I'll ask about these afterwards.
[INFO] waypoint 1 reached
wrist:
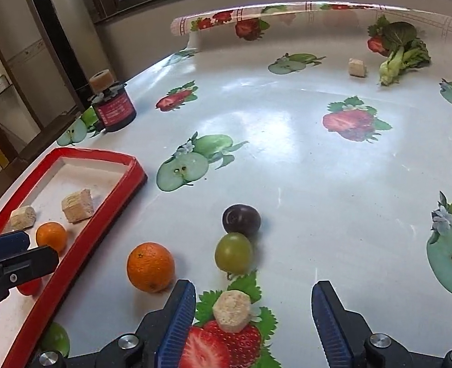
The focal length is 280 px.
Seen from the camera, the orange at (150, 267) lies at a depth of 18.4 cm.
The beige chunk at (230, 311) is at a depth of 15.6 cm.
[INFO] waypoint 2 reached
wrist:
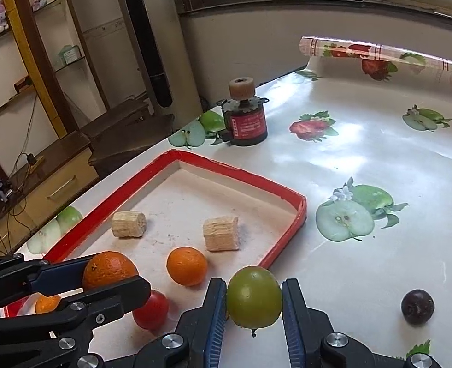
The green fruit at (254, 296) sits 10.2 cm from the camera.
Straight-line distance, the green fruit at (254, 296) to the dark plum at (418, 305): 14.5 cm.
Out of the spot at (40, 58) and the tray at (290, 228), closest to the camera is the tray at (290, 228).
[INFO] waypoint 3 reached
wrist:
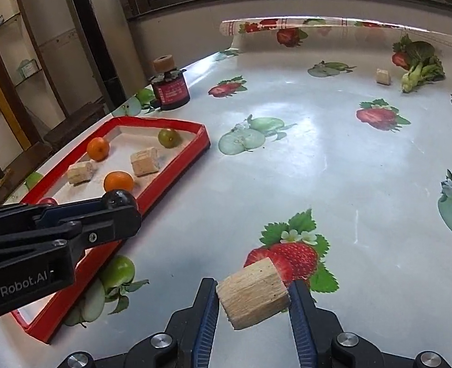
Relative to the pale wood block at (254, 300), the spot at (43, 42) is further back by 151.5 cm.
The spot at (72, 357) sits 6.3 cm from the camera.
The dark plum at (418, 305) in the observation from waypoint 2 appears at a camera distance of 15.6 cm.
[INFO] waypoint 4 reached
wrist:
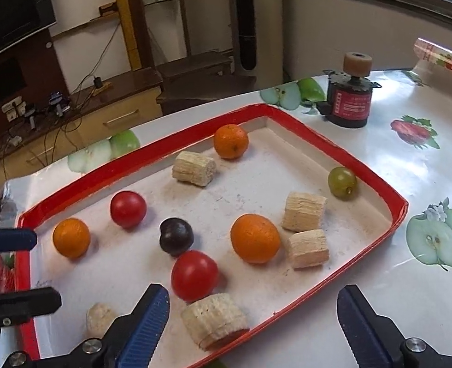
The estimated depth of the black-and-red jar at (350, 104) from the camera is 30.3 cm.
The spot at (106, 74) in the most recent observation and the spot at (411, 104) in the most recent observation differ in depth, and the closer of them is the spot at (411, 104) in the most recent observation.
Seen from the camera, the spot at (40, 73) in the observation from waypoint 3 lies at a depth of 163.2 cm.
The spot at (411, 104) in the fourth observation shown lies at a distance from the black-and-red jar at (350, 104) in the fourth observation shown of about 15.9 cm.
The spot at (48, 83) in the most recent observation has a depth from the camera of 163.1 cm.
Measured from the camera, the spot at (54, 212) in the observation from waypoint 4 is 24.9 cm away.
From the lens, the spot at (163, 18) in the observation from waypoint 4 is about 172.5 cm away.
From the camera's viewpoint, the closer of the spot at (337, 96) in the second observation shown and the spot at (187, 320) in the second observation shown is the spot at (187, 320) in the second observation shown.
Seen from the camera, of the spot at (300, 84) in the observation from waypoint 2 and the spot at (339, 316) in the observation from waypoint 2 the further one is the spot at (300, 84) in the observation from waypoint 2.
